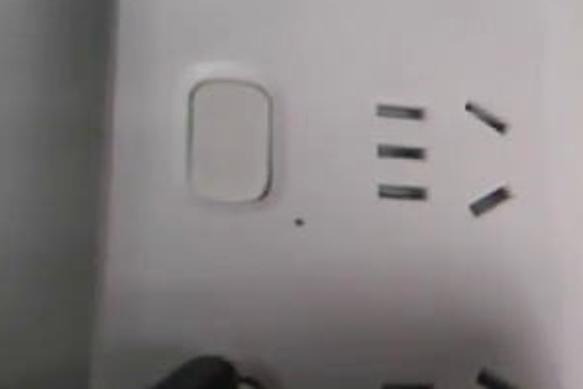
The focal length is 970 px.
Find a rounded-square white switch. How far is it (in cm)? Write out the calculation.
Position in the image: (230, 114)
Endpoints: (230, 81), (230, 201)
Size in the image = 201 - 81 = 120 px
Real size ~ 1.6 cm
Depth = focal length * real size / size in the image = 970 * 1.6 / 120 = 12.9 cm
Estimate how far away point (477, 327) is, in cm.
13.1
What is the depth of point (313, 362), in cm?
12.3
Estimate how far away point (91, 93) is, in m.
0.144
